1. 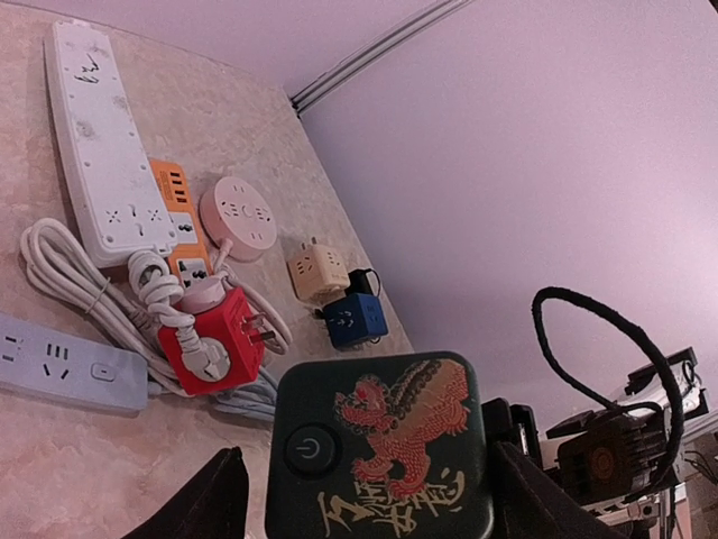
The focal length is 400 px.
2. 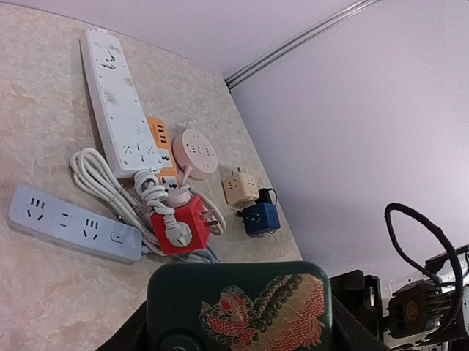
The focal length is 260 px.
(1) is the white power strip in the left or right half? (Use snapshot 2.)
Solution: Left
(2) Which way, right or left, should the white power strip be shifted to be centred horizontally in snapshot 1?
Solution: Right
